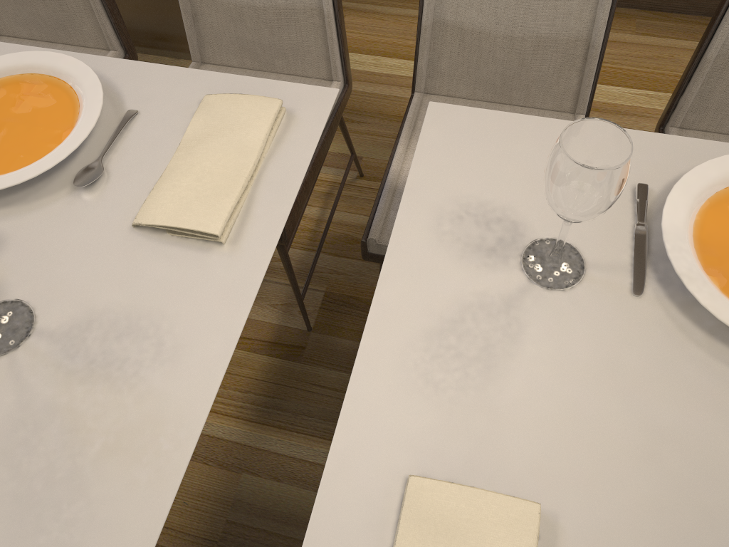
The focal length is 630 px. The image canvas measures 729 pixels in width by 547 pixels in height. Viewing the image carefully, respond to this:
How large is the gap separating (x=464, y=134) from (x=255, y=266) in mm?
382

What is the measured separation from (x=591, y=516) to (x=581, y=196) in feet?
1.10

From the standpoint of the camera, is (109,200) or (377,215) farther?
(377,215)

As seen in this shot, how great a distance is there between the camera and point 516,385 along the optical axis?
74cm

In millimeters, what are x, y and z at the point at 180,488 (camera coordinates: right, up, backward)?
(-420, -550, -1440)

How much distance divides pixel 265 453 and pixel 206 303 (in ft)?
2.50

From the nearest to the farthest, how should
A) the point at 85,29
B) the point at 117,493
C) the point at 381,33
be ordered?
the point at 117,493, the point at 85,29, the point at 381,33

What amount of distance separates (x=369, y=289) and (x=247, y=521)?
0.64 m

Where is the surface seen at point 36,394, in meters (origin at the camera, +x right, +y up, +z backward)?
(-0.40, -0.18, -0.77)

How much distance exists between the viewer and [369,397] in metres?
0.75

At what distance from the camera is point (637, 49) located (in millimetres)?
2200

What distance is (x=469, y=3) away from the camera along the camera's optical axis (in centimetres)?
127

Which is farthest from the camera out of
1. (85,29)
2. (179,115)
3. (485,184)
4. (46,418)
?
(85,29)

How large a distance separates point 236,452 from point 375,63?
1402mm

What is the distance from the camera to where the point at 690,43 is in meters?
2.20

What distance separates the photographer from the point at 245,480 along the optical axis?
4.73 feet

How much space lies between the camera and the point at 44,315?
2.73 ft

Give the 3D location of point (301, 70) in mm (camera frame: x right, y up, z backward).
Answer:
(-151, 423, -1514)

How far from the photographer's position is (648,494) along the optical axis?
669 mm

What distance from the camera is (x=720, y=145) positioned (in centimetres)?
94

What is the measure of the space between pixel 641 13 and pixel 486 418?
82.5 inches
